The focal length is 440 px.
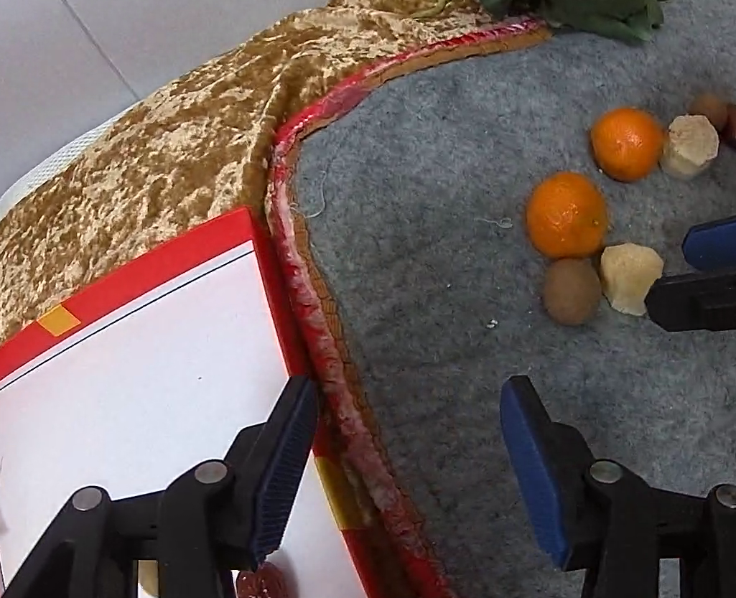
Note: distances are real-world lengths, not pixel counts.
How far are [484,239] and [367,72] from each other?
0.117 m

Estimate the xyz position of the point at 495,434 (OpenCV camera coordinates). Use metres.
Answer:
(0.045, 0.050, 0.151)

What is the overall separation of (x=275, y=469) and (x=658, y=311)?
124mm

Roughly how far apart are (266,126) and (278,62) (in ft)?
0.256

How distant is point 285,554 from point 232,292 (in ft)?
0.393

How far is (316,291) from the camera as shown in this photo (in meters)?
0.185

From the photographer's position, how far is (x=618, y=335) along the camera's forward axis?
15.1cm

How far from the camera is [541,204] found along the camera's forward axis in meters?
0.159

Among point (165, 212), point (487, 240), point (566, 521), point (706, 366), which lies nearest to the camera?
point (566, 521)

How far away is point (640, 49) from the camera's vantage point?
182 millimetres

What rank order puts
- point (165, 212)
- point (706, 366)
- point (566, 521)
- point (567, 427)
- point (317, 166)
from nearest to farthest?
point (566, 521) → point (567, 427) → point (706, 366) → point (317, 166) → point (165, 212)

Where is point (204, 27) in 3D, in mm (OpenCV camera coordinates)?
(-134, -208, 282)

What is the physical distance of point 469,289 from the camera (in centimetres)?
17.8

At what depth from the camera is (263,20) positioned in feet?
0.965

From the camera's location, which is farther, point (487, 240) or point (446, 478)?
point (487, 240)

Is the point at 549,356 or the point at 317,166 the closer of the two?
the point at 549,356

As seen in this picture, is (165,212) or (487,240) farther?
(165,212)

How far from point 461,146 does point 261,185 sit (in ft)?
0.335

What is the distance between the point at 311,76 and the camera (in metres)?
0.237

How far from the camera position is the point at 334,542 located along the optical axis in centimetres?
14.5

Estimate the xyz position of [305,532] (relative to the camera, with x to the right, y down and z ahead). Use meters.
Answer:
(-0.025, 0.088, 0.149)

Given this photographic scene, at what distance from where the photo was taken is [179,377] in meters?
0.193

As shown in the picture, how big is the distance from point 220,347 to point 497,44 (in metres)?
0.222
